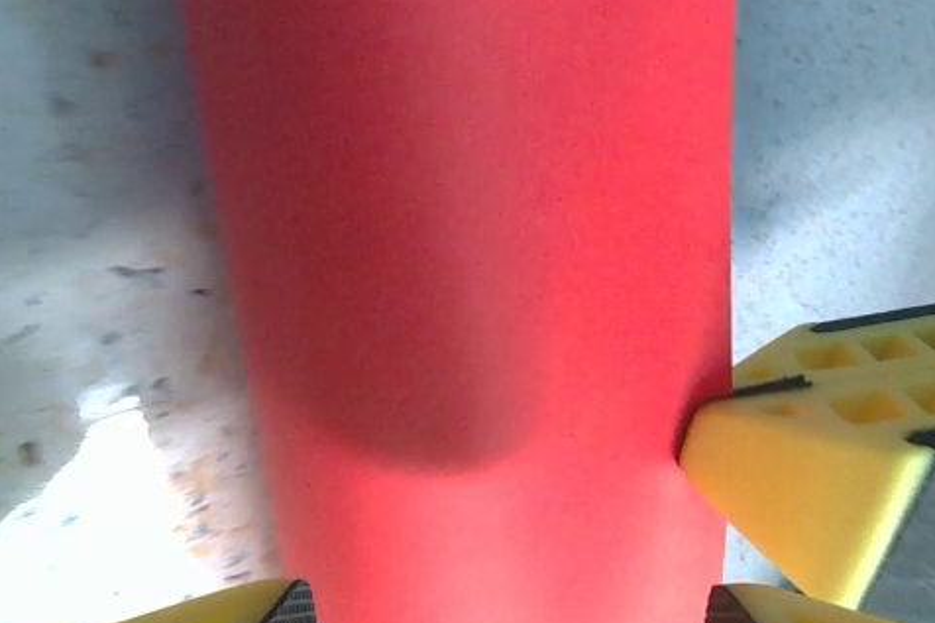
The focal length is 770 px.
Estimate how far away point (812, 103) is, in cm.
24.8
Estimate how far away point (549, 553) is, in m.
0.132
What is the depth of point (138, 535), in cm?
11.1
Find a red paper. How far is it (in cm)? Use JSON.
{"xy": [462, 162], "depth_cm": 9.7}
